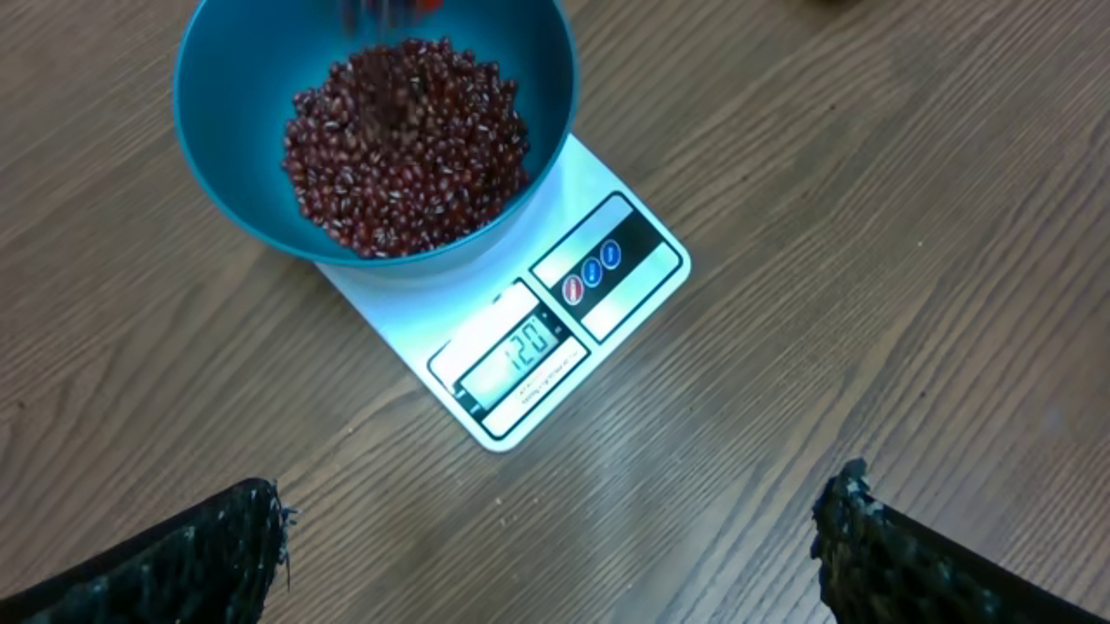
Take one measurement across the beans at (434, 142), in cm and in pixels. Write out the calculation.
True span ~ 12.2 cm
Edge pixels: (286, 173), (526, 123)
Apparent span = sqrt((526 - 286)**2 + (173 - 123)**2) = 245 px
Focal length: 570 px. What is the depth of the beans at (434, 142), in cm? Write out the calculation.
Depth = focal length * true span / apparent span = 570 * 12.2 / 245 = 28.4 cm
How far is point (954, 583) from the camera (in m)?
0.07
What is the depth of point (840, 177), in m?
0.34
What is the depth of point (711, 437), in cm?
30.7
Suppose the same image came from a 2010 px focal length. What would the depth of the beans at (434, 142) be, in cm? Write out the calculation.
Depth = focal length * true span / apparent span = 2010 * 12.2 / 245 = 100.1 cm
